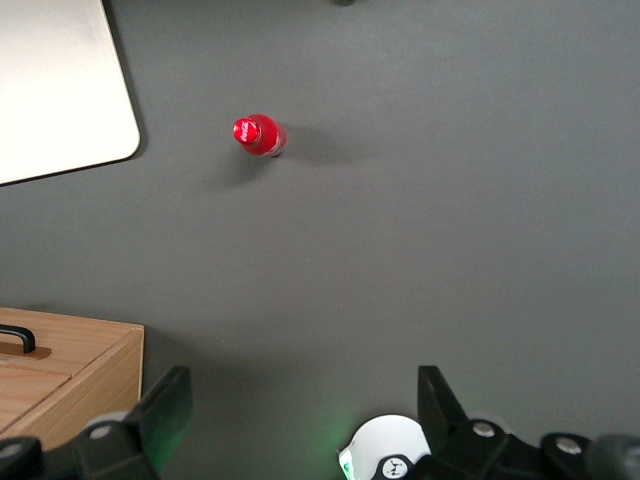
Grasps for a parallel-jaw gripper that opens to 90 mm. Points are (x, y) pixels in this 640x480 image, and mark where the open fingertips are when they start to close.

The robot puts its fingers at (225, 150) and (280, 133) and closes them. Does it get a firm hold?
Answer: Yes

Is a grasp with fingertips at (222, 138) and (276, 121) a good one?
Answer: Yes

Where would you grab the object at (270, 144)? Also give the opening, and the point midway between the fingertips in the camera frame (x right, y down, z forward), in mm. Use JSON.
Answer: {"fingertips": [[238, 106], [268, 158]], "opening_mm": 72, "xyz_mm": [-89, -135, 479]}

